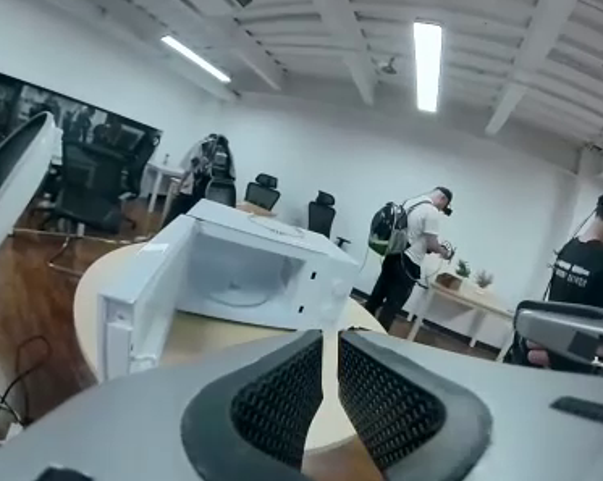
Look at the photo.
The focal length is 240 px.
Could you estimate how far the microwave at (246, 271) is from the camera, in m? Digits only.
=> 0.85
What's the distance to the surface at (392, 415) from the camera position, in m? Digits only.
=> 0.07
